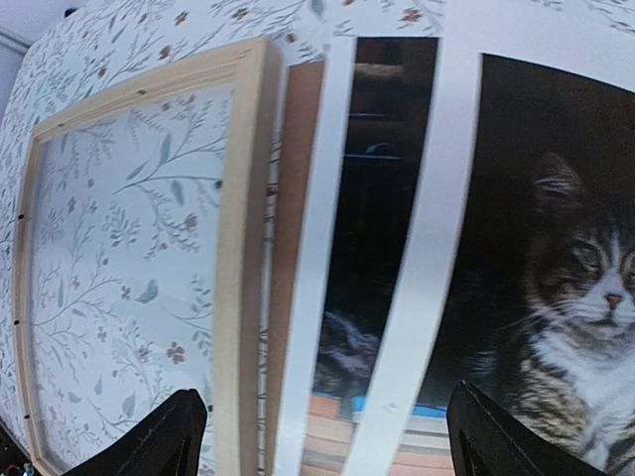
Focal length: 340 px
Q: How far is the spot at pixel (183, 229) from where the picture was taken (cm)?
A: Roughly 22.2 centimeters from the viewpoint.
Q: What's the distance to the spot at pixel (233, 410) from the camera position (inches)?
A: It's about 6.7 inches away.
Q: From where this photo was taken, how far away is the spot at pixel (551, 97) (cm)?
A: That's 15.1 centimeters.
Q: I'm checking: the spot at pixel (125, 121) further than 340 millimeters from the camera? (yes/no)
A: No
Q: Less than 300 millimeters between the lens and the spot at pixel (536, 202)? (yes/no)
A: Yes
